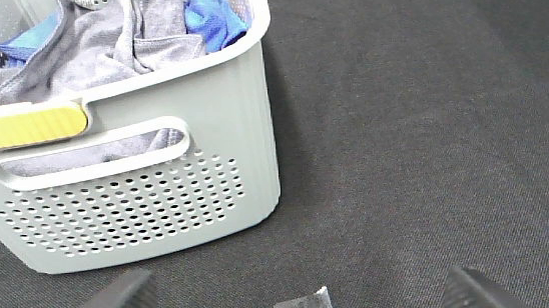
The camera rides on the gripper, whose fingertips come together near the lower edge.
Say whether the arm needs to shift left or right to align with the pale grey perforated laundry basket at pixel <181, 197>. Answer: Left.
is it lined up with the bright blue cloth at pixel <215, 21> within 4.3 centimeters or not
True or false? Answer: False.
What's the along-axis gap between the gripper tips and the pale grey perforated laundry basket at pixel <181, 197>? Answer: 23.6 centimeters.
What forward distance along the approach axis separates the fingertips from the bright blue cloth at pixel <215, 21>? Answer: 42.1 centimeters.
